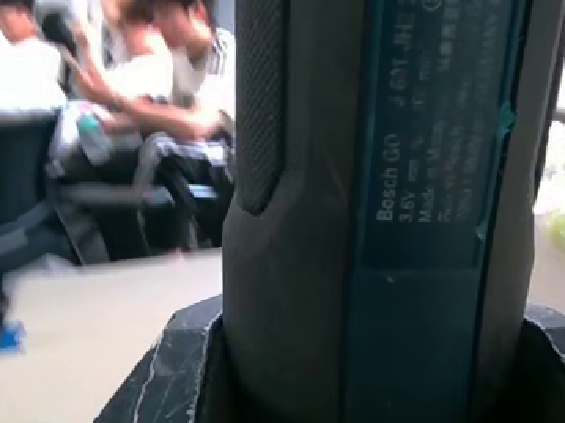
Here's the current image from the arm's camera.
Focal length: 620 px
### Give me the depth of the spot at pixel 249,85. (Unit: cm) Number only.
6.4

### What depth does the camera see the spot at pixel 246,250 at? (Unit: cm) Number only.
6.8

### Work out how far the spot at pixel 526,337 is from the camera's viewpoint. (Unit: cm) Number only.
7.6

### Depth reading at the spot at pixel 356,414? (Unit: cm) Number only.
6.6

